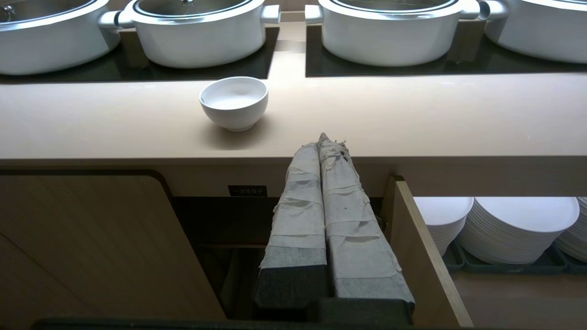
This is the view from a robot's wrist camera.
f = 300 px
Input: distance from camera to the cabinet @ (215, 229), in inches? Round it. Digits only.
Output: 32
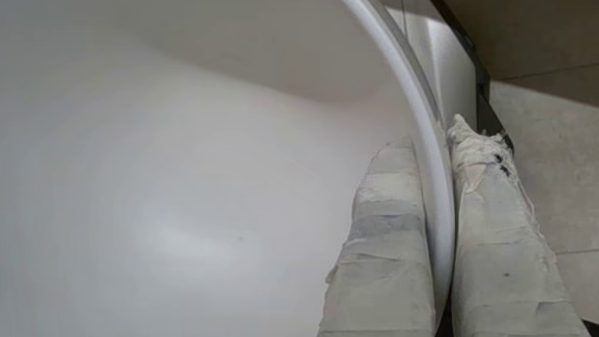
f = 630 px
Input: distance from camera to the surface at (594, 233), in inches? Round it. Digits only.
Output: 42
